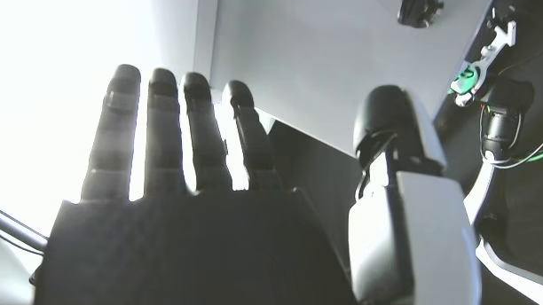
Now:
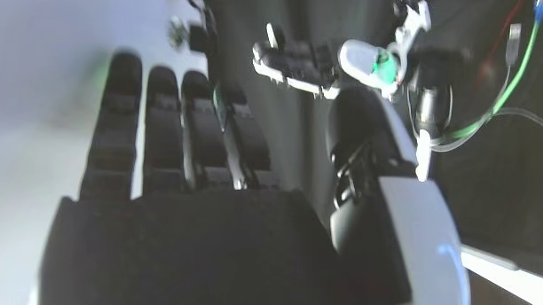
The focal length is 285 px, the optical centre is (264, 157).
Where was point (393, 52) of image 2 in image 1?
[476, 66]
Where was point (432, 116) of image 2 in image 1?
[499, 134]
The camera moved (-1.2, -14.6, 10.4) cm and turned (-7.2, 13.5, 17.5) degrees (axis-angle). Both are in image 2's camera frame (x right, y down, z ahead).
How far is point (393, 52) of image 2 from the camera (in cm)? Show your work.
Same point in image 1: (476, 66)
Lens distortion: too large to triangulate
Estimated depth ≈ 39.1 cm
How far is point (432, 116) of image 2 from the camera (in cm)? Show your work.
Same point in image 1: (499, 134)
Lens distortion: too large to triangulate
Estimated depth ≈ 44.9 cm
